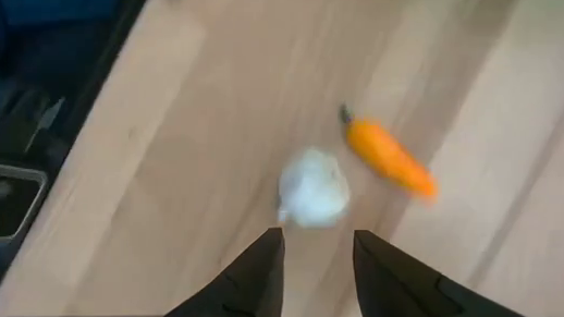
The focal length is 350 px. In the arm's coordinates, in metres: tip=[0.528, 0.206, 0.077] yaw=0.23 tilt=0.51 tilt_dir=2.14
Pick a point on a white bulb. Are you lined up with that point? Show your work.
White bulb: pixel (314, 190)
Spot straight below the gripper: (334, 236)
Offset right in the image ≈ -0.008 m
Offset up in the image ≈ 0.022 m
Image right, in the arm's axes = (cos(yaw), sin(yaw)) = (cos(0.23), sin(0.23)) = (0.974, 0.228)
Image up, in the arm's axes = (-sin(yaw), cos(yaw)) = (-0.228, 0.974)
Move = offset right × image right + offset up × image up = -0.008 × (0.974, 0.228) + 0.022 × (-0.228, 0.974) = (-0.013, 0.020) m
Goal = tip + move = (0.528, 0.206) + (-0.013, 0.020) = (0.515, 0.226) m
Distance to move = √((-0.013)² + 0.020²) = 0.024 m
Lined up (within 0.02 m)? 0.024 ≥ 0.02, so no
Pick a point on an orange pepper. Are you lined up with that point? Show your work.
Orange pepper: pixel (391, 159)
Spot straight below the gripper: (334, 236)
Offset right in the image ≈ 0.028 m
Offset up in the image ≈ 0.036 m
Image right, in the arm's axes = (cos(yaw), sin(yaw)) = (cos(0.23), sin(0.23)) = (0.974, 0.228)
Image up, in the arm's axes = (-sin(yaw), cos(yaw)) = (-0.228, 0.974)
Move = offset right × image right + offset up × image up = 0.028 × (0.974, 0.228) + 0.036 × (-0.228, 0.974) = (0.019, 0.041) m
Goal = tip + move = (0.528, 0.206) + (0.019, 0.041) = (0.547, 0.247) m
Distance to move = √(0.019² + 0.041²) = 0.045 m
Lined up (within 0.02 m)? 0.045 ≥ 0.02, so no
